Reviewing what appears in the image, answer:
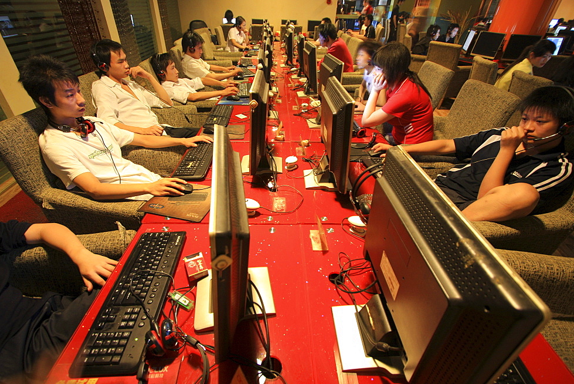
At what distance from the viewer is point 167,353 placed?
726 mm

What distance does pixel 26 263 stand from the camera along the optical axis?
1.07 meters

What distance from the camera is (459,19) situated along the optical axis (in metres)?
7.17

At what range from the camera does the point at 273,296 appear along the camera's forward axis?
2.90 feet

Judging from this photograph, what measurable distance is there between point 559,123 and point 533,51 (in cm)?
294

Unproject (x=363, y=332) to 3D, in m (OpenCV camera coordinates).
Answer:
(0.22, 0.40, 0.77)

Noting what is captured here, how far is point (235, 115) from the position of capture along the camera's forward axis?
2.34 m

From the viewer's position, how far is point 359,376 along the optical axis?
70 centimetres

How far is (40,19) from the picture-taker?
2.78m

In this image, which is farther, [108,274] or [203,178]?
[203,178]

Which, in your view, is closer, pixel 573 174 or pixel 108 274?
pixel 108 274

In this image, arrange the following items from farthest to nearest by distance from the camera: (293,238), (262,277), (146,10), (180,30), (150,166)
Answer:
(180,30) > (146,10) > (150,166) > (293,238) > (262,277)

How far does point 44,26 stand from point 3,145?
259 centimetres

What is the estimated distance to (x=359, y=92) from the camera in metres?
3.15

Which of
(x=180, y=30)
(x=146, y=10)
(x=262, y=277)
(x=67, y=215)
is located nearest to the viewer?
(x=262, y=277)

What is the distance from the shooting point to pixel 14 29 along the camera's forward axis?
245 cm

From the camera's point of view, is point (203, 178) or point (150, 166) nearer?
point (203, 178)

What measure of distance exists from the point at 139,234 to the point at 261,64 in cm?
131

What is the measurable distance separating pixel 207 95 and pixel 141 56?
127 inches

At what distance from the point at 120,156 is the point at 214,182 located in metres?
1.43

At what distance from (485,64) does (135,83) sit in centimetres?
356

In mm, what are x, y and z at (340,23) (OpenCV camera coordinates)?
(1752, -5461, 8756)

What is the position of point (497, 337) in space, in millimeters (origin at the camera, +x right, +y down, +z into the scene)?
(304, 210, 388)
